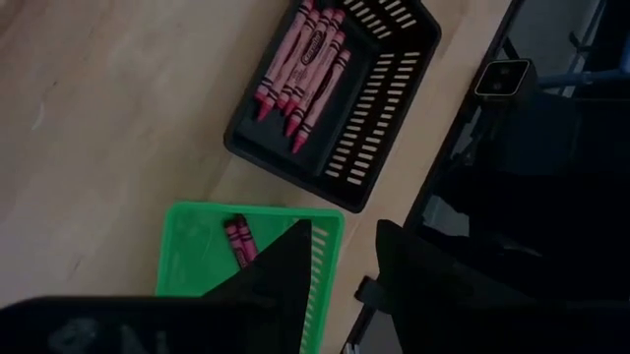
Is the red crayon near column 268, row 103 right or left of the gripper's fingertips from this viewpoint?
left
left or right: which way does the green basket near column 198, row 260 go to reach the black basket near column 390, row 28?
right
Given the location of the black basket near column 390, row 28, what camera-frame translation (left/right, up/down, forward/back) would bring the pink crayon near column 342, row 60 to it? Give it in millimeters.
right by 38 mm, up by 26 mm, back by 0 mm
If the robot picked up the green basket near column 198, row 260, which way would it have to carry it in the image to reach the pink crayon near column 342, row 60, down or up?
up
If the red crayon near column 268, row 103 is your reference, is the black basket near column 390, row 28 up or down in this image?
up
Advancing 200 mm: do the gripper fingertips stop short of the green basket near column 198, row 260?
no
